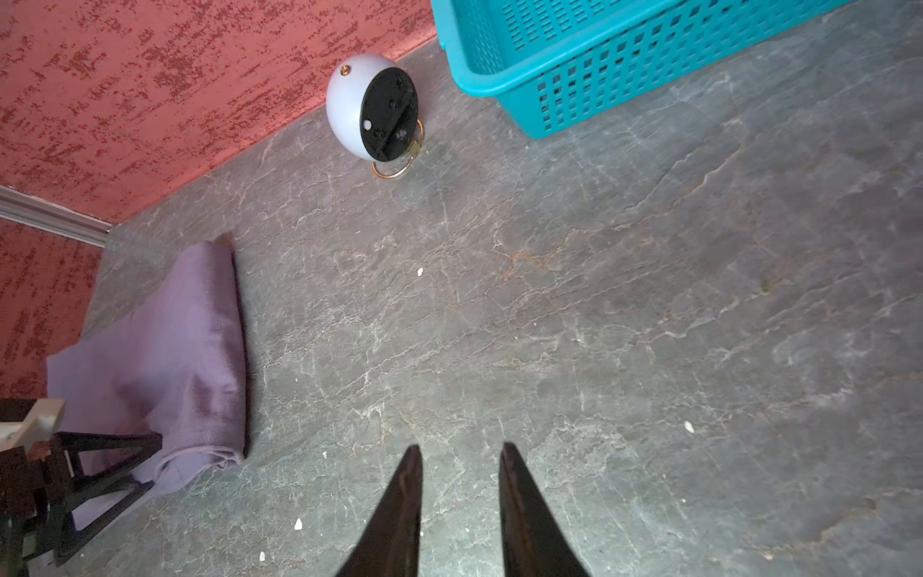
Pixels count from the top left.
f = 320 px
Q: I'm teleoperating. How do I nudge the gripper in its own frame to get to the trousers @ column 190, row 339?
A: Left: 32.8 cm, down: 14.7 cm and forward: 26.0 cm
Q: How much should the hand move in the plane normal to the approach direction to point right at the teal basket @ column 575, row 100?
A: Right: 9.1 cm and up: 9.4 cm
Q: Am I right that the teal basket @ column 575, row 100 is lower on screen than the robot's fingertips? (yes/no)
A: No
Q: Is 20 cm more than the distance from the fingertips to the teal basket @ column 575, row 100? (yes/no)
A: No
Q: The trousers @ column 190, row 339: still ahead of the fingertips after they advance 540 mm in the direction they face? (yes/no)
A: No
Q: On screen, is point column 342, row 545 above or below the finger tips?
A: Below
